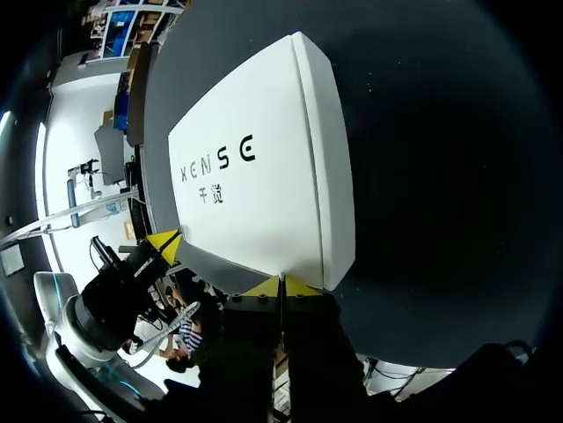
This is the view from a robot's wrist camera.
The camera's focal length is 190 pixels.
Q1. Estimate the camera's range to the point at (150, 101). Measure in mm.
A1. 411

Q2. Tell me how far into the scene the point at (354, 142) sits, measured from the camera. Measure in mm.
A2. 98

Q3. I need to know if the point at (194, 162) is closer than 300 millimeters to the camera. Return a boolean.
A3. true

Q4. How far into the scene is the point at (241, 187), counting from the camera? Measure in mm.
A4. 107

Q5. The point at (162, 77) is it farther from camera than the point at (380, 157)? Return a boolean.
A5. true

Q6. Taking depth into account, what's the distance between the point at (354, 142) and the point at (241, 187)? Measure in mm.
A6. 72

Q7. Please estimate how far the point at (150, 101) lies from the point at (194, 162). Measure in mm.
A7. 553

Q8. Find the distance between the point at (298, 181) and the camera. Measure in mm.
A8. 81

